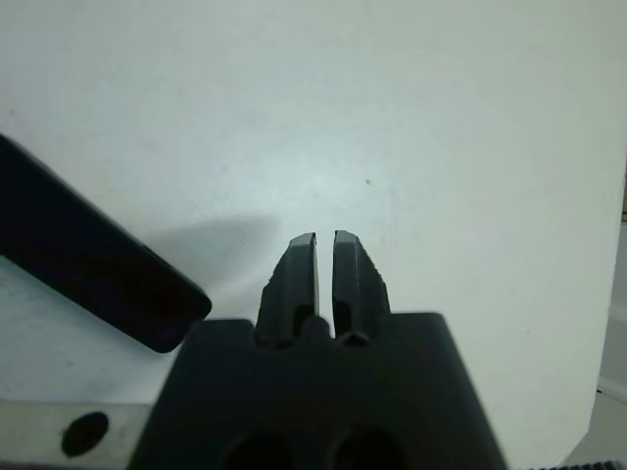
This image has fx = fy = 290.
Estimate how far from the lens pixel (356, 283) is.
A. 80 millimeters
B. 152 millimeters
A

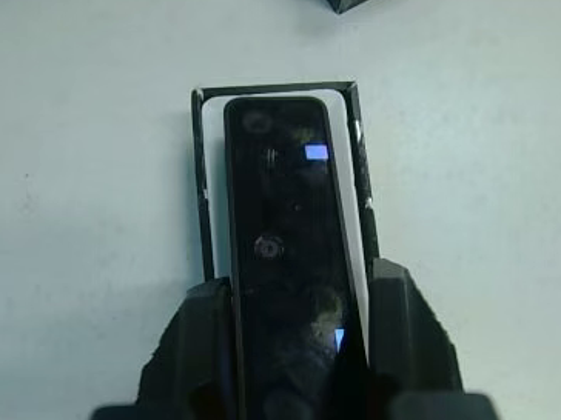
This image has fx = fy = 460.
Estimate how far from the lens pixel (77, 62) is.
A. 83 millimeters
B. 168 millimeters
B

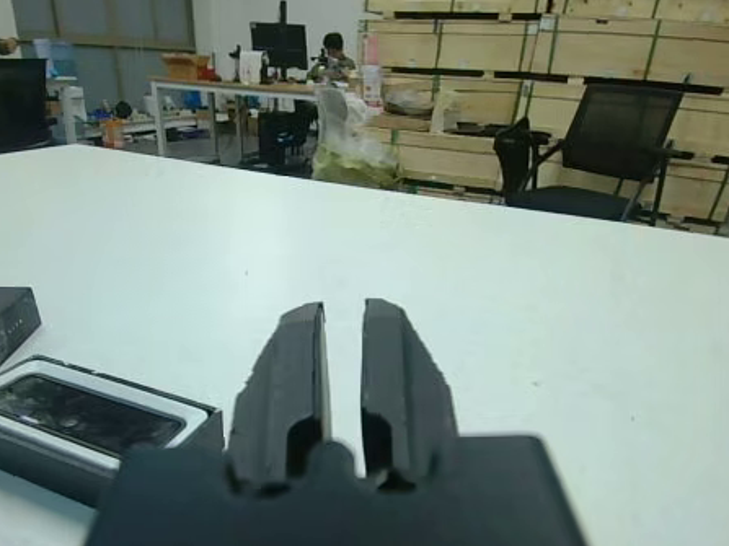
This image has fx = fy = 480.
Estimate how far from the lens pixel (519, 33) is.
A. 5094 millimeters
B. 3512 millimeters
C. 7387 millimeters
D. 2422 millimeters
D

